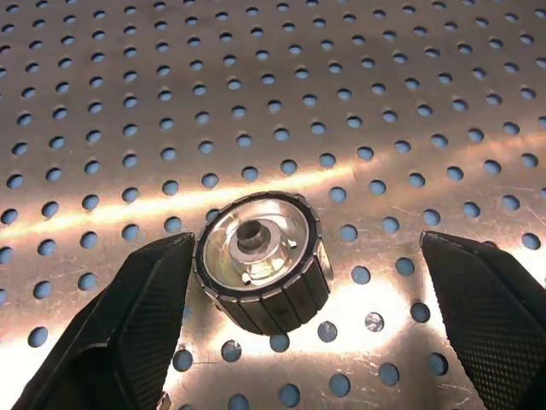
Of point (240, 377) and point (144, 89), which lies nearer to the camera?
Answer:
Between point (240, 377) and point (144, 89), the one more in the foreground is point (240, 377).
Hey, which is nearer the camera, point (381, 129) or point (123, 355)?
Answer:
Of point (381, 129) and point (123, 355), the camera is closer to point (123, 355).
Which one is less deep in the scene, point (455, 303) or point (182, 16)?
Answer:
Of point (455, 303) and point (182, 16), nearest the camera position is point (455, 303).
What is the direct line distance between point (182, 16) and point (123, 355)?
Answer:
As the crow flies, point (182, 16) to point (123, 355) is 18.1 cm.
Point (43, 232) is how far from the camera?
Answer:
The scene depth at point (43, 232) is 13.1 cm.
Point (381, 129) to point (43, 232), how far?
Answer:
In the real scene, point (381, 129) and point (43, 232) are separated by 14.4 cm, point to point.
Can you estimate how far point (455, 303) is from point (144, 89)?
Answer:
Point (144, 89) and point (455, 303) sit about 15.5 cm from each other.
